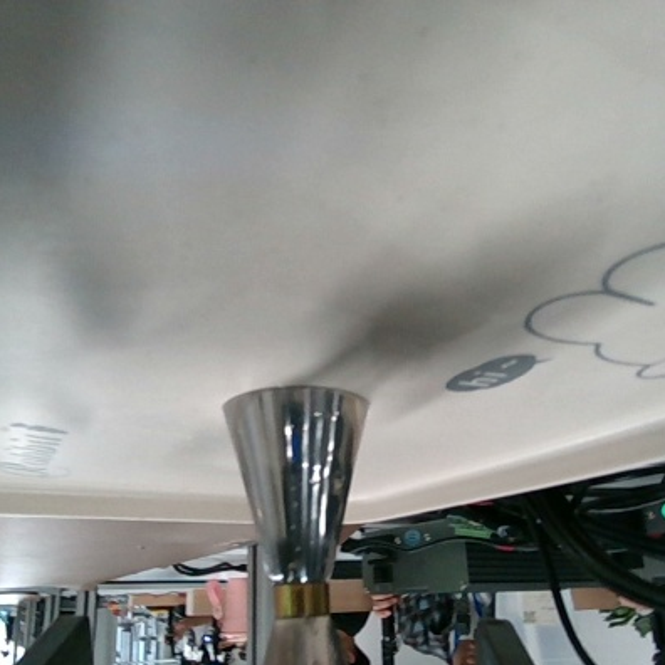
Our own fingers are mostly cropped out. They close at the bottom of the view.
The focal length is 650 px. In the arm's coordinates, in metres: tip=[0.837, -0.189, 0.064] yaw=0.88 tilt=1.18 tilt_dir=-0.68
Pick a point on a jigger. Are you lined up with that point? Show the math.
Jigger: at (299, 571)
Spot straight below the gripper: (282, 633)
Gap right in the image ≈ 0.004 m
Gap up in the image ≈ 0.002 m
Image right, in the arm's axes = (cos(yaw), sin(yaw)) = (cos(0.88), sin(0.88)) = (0.637, 0.771)
Image up, in the arm's axes = (-sin(yaw), cos(yaw)) = (-0.771, 0.637)
Move = gap right × image right + gap up × image up = 0.004 × (0.637, 0.771) + 0.002 × (-0.771, 0.637) = (0.001, 0.004) m
Target = tip + move = (0.837, -0.189) + (0.001, 0.004) = (0.838, -0.185) m
Length of the move = √(0.001² + 0.004²) = 0.004 m
Lined up (within 0.02 m)? 0.004 < 0.02, so yes
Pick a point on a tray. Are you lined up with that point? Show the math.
Tray: at (116, 252)
Spot straight below the gripper: (282, 633)
Gap right in the image ≈ -0.019 m
Gap up in the image ≈ 0.086 m
Image right, in the arm's axes = (cos(yaw), sin(yaw)) = (cos(0.88), sin(0.88)) = (0.637, 0.771)
Image up, in the arm's axes = (-sin(yaw), cos(yaw)) = (-0.771, 0.637)
Move = gap right × image right + gap up × image up = -0.019 × (0.637, 0.771) + 0.086 × (-0.771, 0.637) = (-0.078, 0.040) m
Target = tip + move = (0.837, -0.189) + (-0.078, 0.040) = (0.759, -0.149) m
Length of the move = √((-0.078)² + 0.040²) = 0.088 m
Lined up (within 0.02 m)? 0.088 ≥ 0.02, so no
